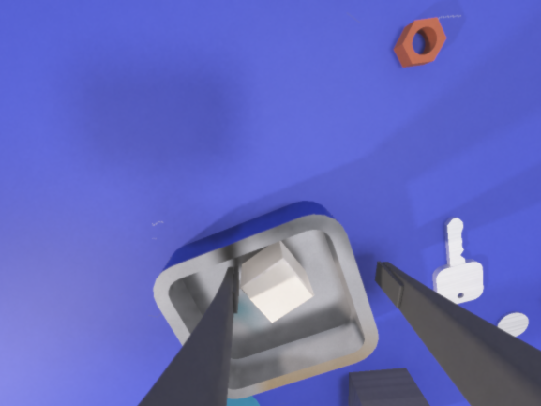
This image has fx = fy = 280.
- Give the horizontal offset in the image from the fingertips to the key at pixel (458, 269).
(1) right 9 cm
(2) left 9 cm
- 1
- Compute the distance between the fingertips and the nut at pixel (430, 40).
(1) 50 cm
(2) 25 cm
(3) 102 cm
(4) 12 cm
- 4
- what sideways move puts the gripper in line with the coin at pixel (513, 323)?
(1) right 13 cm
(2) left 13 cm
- 1
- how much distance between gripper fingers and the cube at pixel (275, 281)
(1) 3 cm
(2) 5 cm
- 1
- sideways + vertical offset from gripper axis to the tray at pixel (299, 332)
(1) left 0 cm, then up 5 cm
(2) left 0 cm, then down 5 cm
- 2
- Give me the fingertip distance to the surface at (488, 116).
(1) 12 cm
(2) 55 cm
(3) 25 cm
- 1
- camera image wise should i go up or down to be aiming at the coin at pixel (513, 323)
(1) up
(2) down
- 2
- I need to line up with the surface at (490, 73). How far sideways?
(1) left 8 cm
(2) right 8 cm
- 2
